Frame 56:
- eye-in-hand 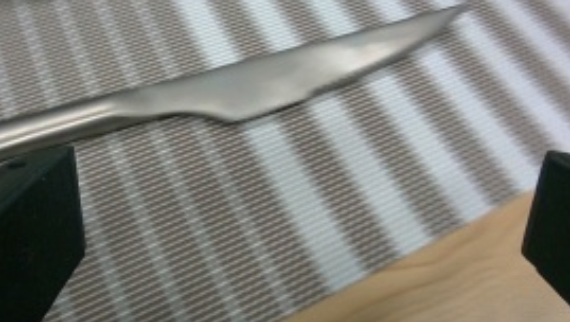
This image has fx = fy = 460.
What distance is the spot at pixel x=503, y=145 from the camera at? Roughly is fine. 15 cm
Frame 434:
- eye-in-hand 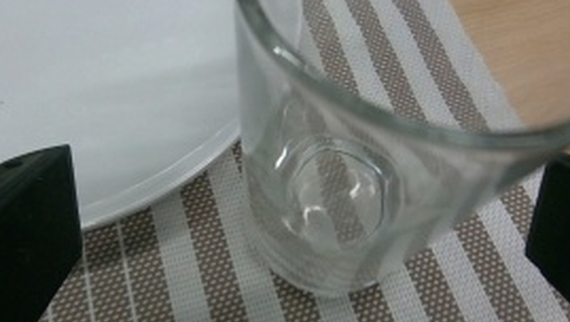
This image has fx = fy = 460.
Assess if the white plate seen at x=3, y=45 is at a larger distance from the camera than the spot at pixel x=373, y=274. Yes
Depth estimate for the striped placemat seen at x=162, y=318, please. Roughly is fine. 15 cm
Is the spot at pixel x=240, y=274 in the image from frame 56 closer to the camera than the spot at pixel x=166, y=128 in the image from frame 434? Yes
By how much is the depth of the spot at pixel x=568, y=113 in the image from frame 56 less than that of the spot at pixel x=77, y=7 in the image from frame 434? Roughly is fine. 4 cm
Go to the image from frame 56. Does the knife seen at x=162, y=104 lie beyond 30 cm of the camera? No
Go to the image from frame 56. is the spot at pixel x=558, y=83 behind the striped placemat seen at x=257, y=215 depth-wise Yes
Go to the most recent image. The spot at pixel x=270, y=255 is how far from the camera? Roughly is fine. 16 cm
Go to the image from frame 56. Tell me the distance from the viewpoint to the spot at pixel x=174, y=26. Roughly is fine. 16 cm
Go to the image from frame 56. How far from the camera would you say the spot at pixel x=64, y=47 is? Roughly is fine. 15 cm
